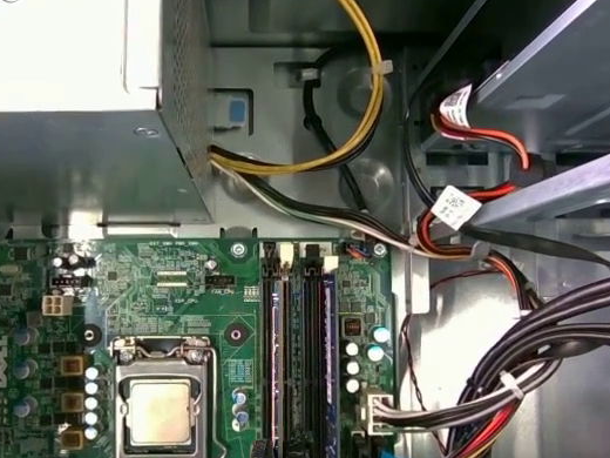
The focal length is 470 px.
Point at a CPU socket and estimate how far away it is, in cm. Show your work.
Pixel: (164, 395)
Edges: (115, 405), (214, 405)
Apparent span = 214 − 115 = 99 px
Real span ≈ 4.9 cm
Distance = focal length × real span ÷ apparent span = 470 × 4.9 ÷ 99 = 23.3 cm
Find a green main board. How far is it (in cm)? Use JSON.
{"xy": [139, 295], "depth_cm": 23.9}
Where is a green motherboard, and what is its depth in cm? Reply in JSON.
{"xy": [70, 365], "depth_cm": 23.1}
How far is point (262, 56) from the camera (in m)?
0.26
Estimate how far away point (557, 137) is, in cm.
22.6
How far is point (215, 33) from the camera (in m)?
0.24
